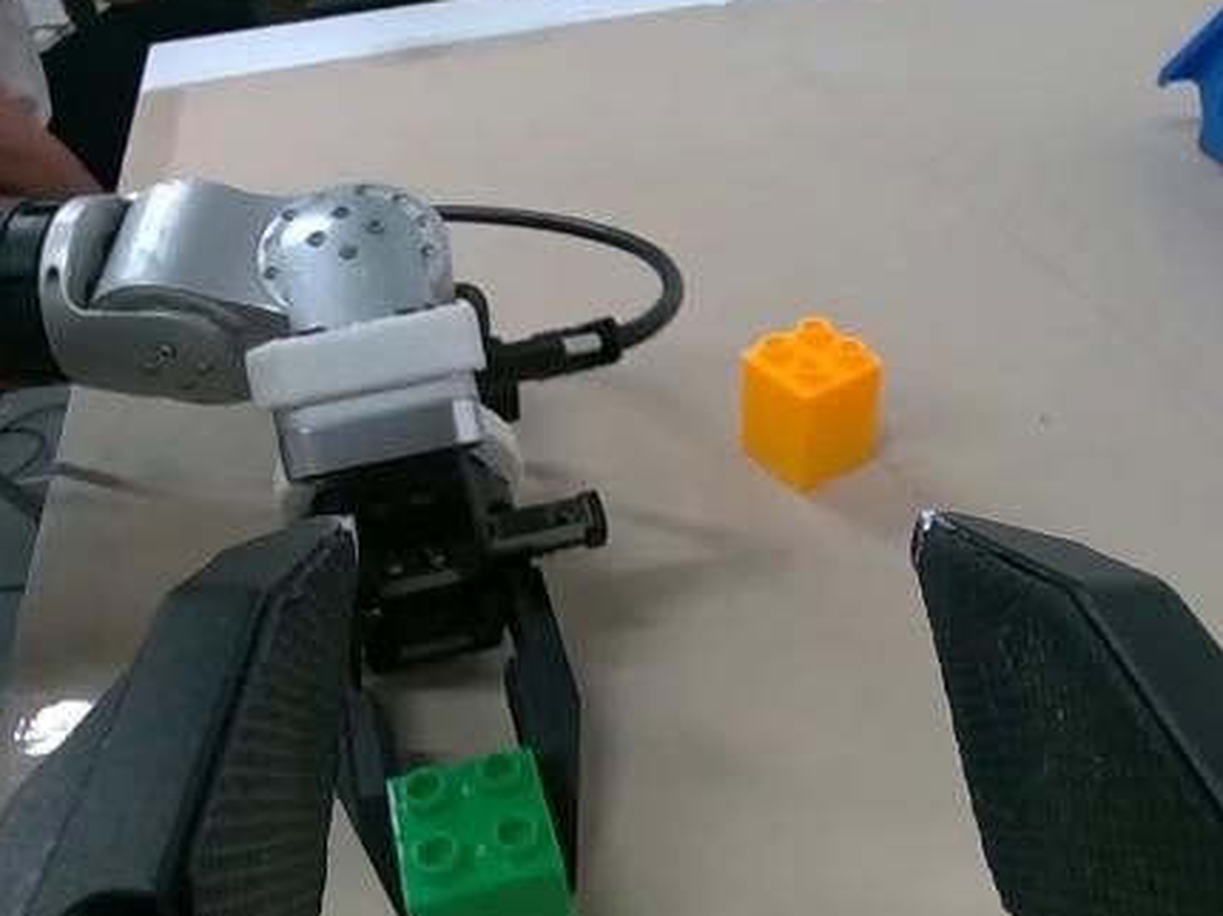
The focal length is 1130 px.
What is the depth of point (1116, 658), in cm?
7.1
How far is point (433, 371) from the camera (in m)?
0.27
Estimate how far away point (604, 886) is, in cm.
25.2
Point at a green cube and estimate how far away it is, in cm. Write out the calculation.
Position in the image: (490, 906)
Endpoints: (405, 894), (562, 855)
Span in pixels = sqrt((562 - 405)^2 + (894 - 855)^2) = 162 px
Physical span: about 3.1 cm
Distance from the camera = focal length * physical span / span in pixels = 1130 * 3.1 / 162 = 21.6 cm
